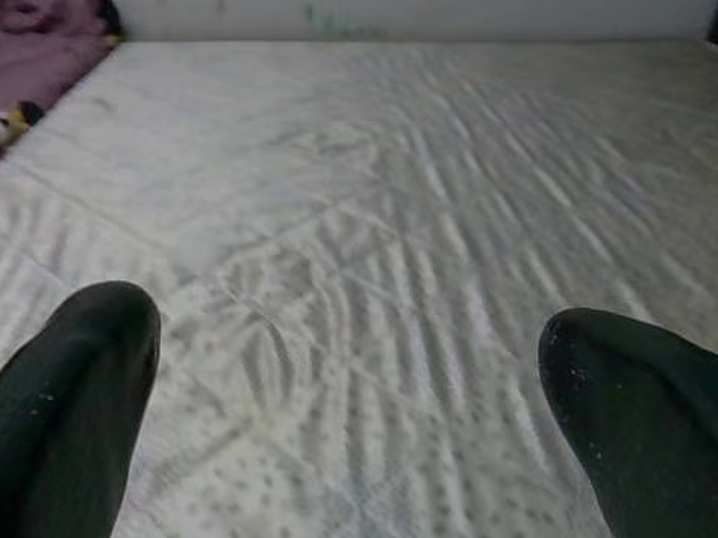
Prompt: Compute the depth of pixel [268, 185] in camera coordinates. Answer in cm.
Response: 74.5 cm

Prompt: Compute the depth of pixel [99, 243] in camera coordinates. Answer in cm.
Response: 63.2 cm

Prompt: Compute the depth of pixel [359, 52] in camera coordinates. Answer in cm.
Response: 122.9 cm

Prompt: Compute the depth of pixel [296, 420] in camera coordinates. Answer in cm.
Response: 44.3 cm

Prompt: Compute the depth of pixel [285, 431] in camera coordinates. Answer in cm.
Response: 43.3 cm

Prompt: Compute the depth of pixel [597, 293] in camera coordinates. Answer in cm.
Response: 59.2 cm

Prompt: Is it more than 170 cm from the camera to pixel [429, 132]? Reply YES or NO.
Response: NO

